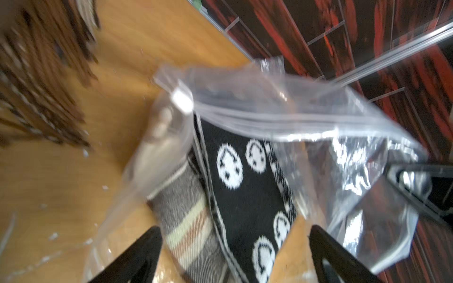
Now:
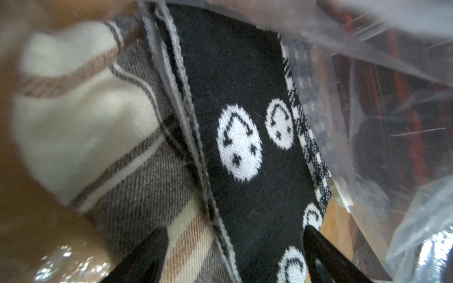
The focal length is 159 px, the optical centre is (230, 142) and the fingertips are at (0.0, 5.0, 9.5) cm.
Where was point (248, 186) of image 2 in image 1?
[234, 192]
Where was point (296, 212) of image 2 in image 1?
[268, 215]
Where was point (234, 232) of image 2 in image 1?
[225, 218]
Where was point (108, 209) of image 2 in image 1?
[164, 195]
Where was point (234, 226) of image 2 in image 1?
[225, 215]
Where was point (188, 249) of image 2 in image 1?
[198, 229]
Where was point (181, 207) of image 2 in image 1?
[196, 202]
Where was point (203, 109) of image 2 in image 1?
[210, 147]
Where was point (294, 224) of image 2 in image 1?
[266, 222]
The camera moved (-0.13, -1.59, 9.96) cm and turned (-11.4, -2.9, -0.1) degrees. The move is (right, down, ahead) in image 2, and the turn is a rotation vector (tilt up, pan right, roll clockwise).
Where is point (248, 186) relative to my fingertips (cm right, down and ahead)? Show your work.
In image 1: (234, 192)
Lens distortion: small, but non-square pixels can throw off triangulation
Depth ≈ 14.1 cm
Right of the camera ≈ 1.6 cm
Down from the camera ≈ 3.7 cm
Offset = (right, down, depth) - fingertips = (1.6, 3.7, 14.1) - (0.0, 5.0, 9.5) = (1.6, -1.3, 4.6) cm
Would the fingertips close on that exact spot? no
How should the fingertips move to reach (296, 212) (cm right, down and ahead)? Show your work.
In image 1: (268, 215)
Lens distortion: small
Without the rotation = (268, 215) rotated by (11.4, 2.9, 0.1) degrees = (274, 180)
Parallax in y = 180 - 212 = -32 px
Pixels from centre = 180 - 142 = 38 px
Depth = (focal length * move down - pixels from centre * move ahead) / parallax = (159 * (-1.59) - 38 * 9.96) / (-32) = (-252.81 - 378.48) / (-32) = -631.29 / (-32) = 19.7 cm
Right of the camera ≈ 8.3 cm
Down from the camera ≈ 8.1 cm
Offset = (right, down, depth) - fingertips = (8.3, 8.1, 19.7) - (0.0, 5.0, 9.5) = (8.3, 3.1, 10.2) cm
Would the fingertips close on that exact spot? no
